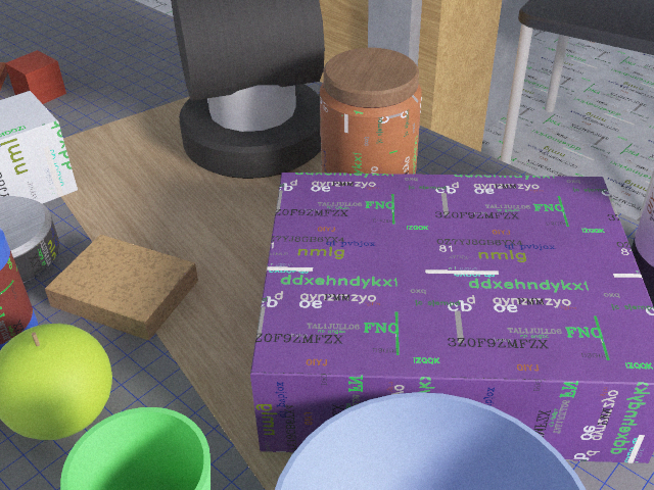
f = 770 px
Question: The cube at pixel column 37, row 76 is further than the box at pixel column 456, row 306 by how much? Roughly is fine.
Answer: 328 mm

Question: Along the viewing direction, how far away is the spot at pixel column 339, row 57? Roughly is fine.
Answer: 622 mm

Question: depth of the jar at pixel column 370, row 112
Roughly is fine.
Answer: 590 mm

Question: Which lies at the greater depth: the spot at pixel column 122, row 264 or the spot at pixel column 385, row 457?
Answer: the spot at pixel column 122, row 264

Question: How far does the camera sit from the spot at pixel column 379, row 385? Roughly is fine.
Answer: 437 mm

